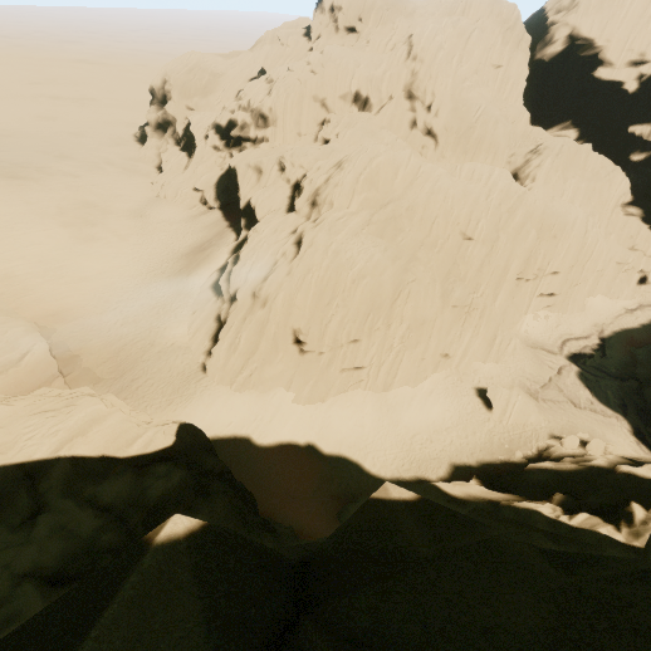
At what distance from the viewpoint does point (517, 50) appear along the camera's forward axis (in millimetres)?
52436

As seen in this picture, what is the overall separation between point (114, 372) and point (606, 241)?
53287mm

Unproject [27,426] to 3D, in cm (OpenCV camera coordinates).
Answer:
(-1130, 381, 1524)

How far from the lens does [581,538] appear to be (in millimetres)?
19044

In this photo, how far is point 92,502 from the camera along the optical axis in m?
14.3

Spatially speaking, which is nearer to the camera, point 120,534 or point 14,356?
point 120,534

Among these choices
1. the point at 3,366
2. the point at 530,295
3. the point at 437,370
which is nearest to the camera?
the point at 3,366

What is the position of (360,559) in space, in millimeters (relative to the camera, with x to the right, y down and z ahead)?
(176, 1197, 2103)

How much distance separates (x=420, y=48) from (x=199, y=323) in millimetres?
40623

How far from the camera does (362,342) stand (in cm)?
3073

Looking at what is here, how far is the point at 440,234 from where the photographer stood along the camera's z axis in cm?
3841

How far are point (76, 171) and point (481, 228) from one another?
56110 millimetres

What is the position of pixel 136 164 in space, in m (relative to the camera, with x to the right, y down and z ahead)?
(-32.05, -27.41, 66.89)

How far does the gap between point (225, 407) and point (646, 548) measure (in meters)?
27.5

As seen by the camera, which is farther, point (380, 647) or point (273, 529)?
point (273, 529)

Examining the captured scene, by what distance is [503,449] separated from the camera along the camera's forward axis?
3159cm

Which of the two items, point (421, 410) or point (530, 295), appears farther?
point (530, 295)

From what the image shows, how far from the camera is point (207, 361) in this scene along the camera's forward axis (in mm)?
31172

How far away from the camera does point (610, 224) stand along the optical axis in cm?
5006

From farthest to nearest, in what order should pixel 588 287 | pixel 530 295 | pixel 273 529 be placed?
pixel 588 287 > pixel 530 295 > pixel 273 529

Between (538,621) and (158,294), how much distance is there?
40.5 metres

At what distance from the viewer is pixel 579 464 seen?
2684 cm

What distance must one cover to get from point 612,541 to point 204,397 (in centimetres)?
2743
